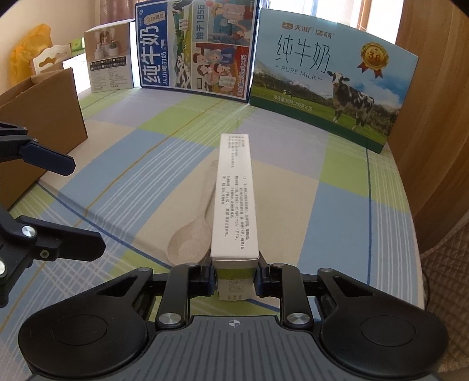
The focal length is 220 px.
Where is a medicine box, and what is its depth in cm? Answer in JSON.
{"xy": [234, 202], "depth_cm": 12.2}
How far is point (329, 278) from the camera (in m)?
0.079
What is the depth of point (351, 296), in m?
0.068
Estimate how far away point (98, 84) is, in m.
0.439
